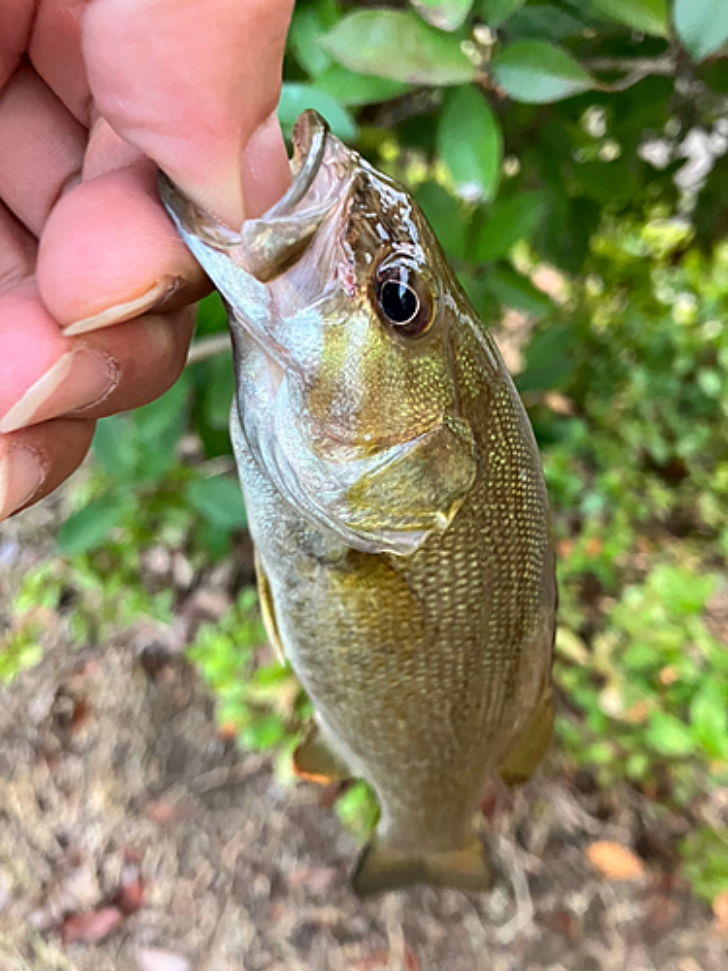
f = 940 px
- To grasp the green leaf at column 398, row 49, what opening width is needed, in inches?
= 0.8
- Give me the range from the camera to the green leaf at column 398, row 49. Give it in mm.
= 284
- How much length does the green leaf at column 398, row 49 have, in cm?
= 4.5
